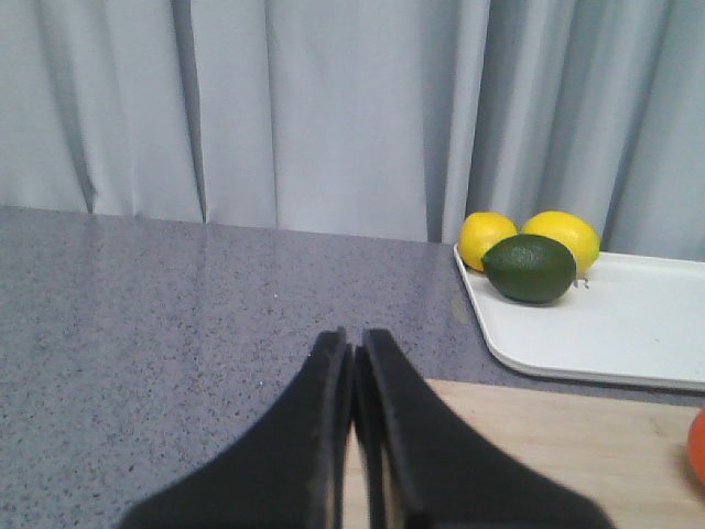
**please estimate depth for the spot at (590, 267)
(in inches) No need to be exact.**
about 25 in

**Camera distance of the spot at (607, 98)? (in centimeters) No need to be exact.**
about 64 cm

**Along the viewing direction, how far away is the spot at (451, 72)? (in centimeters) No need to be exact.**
about 63 cm

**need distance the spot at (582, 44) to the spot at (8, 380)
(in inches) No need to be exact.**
about 26 in

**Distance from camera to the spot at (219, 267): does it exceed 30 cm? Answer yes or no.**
yes

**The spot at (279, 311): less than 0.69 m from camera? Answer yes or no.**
yes

